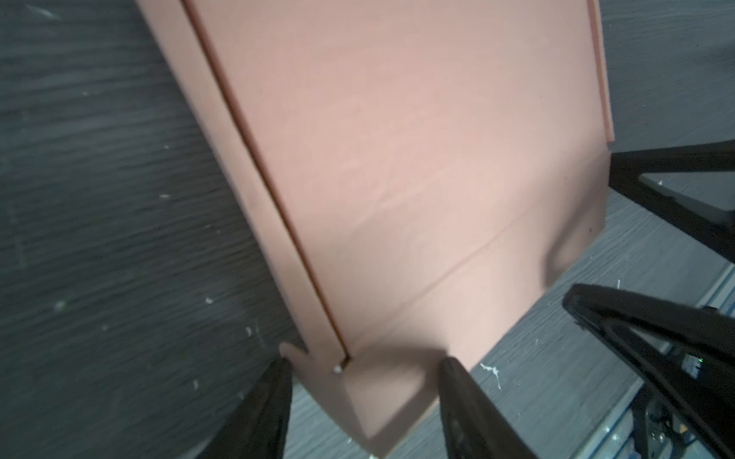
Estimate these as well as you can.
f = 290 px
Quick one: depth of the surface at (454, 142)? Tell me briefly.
Around 8.3 cm.

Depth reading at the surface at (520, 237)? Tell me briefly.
Depth: 10.7 cm.

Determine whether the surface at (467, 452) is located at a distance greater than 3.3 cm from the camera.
Yes.

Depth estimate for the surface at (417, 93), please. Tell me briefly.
7.5 cm from the camera.

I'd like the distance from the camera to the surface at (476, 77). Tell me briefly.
Depth: 8.5 cm.

